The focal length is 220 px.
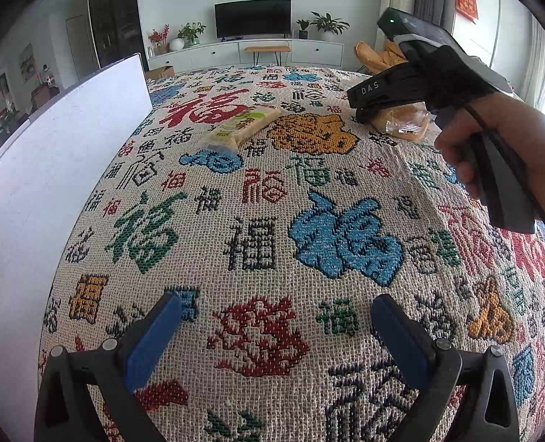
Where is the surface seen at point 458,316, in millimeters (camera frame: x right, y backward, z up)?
(115, -93, -57)

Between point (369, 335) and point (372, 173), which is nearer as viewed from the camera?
point (369, 335)

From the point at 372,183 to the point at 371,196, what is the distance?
0.050ft

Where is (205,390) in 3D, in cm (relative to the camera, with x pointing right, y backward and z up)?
(-3.2, -7.9, -7.9)

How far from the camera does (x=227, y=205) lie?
150 millimetres

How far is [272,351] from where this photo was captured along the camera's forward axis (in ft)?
0.304

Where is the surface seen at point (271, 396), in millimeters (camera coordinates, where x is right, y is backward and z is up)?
(-1, -79, -79)

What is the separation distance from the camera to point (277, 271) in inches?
4.71

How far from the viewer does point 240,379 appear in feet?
0.275

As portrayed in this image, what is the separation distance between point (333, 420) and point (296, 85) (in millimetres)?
401

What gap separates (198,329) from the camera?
0.324 feet

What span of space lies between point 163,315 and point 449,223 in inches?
7.81

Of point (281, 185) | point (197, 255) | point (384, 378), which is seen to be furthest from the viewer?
point (281, 185)

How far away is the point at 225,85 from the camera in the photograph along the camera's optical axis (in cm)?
32.9

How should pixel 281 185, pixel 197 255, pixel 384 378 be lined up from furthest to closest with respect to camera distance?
1. pixel 281 185
2. pixel 197 255
3. pixel 384 378

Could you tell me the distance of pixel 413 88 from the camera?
0.420 feet

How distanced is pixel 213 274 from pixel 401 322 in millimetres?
97

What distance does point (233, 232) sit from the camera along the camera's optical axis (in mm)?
136

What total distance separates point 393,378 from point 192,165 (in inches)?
8.14

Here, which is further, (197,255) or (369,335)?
(197,255)

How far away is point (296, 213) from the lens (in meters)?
0.145

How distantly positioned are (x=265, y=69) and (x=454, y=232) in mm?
451

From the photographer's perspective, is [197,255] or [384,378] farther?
[197,255]
